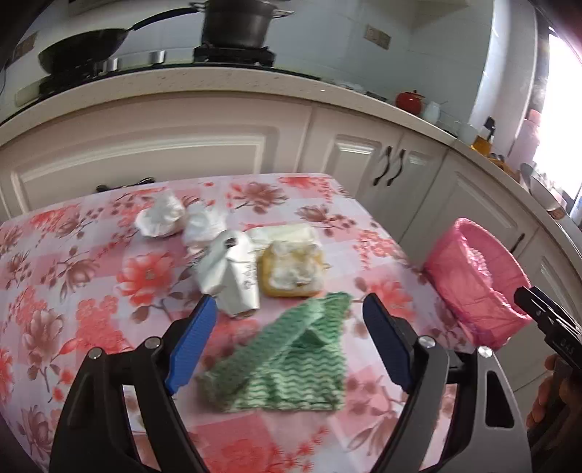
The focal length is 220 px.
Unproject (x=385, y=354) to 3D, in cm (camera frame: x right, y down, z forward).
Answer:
(4.2, 5.1, 8.4)

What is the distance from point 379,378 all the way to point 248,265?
17.4 centimetres

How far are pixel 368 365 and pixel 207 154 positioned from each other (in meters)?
0.42

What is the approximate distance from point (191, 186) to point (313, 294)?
0.908ft

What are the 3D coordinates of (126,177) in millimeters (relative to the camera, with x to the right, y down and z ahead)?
(-310, -117, 332)

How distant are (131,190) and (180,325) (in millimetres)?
346

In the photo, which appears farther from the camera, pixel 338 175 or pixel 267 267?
pixel 338 175

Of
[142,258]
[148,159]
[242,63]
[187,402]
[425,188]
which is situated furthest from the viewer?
[425,188]

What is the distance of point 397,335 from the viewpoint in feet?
0.25

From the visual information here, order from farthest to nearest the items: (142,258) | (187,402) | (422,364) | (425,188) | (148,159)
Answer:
1. (425,188)
2. (148,159)
3. (142,258)
4. (187,402)
5. (422,364)

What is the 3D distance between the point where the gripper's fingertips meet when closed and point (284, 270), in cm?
8.9

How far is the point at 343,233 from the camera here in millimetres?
343

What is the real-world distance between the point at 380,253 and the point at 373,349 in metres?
0.16

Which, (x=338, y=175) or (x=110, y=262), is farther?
(x=338, y=175)

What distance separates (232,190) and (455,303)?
399 millimetres

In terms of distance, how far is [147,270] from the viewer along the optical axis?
0.715 feet

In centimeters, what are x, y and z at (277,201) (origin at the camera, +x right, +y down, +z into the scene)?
(-2.1, -6.2, 36.7)

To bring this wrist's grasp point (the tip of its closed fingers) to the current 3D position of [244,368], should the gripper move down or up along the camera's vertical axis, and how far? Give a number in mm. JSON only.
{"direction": "down", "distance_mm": 64}

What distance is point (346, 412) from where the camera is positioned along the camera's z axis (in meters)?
0.15

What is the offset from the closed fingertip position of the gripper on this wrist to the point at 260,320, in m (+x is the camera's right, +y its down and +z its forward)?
(-0.028, 0.044, 0.079)

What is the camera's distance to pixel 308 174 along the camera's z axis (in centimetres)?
47.4

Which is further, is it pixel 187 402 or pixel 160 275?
pixel 160 275

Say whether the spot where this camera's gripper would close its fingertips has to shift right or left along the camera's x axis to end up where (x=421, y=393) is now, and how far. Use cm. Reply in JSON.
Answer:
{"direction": "right", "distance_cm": 4.0}

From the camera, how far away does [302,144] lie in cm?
44.9

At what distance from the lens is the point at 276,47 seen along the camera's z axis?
68.0 cm

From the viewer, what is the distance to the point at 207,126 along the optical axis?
0.34 m

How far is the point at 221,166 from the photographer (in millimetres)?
411
